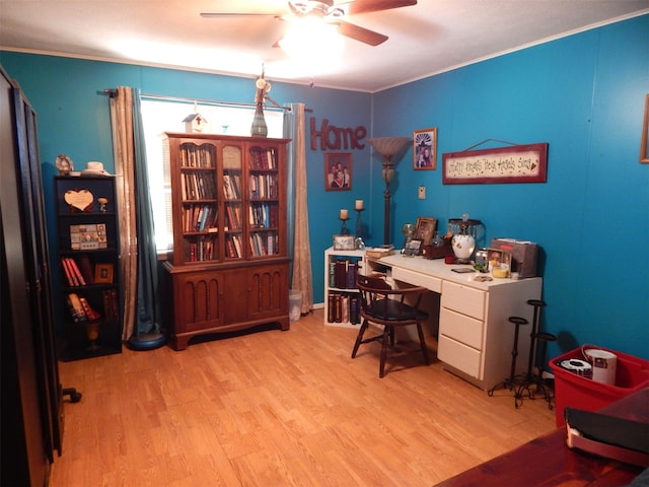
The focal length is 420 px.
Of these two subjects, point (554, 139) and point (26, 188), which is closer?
point (26, 188)

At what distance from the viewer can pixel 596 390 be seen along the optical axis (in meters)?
2.16

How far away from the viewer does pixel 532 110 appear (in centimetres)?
296

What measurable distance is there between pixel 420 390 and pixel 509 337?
0.71 meters

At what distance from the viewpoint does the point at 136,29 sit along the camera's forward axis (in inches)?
108

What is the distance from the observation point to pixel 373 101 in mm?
4613

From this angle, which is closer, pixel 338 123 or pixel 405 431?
pixel 405 431

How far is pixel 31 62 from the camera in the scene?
3.16 metres

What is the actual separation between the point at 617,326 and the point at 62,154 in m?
4.09

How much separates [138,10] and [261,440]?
2.53m

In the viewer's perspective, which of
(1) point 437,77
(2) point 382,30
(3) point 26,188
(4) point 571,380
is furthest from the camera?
(1) point 437,77

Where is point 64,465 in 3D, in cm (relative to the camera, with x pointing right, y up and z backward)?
(-128, -109, -206)

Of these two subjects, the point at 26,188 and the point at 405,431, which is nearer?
the point at 26,188

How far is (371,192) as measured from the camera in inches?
186

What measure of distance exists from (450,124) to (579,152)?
46.7 inches

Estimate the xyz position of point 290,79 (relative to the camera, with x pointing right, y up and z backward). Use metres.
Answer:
(-0.33, 1.61, -4.10)

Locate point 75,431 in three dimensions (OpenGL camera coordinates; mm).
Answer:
(-1390, -1050, -2334)

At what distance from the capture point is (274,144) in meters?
3.81

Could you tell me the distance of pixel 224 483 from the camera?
6.41ft

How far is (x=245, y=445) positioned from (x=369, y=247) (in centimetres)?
278

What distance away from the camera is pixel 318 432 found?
2.36m

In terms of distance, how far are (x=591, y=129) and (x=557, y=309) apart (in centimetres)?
121

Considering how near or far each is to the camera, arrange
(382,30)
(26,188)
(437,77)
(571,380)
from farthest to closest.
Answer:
(437,77), (382,30), (571,380), (26,188)
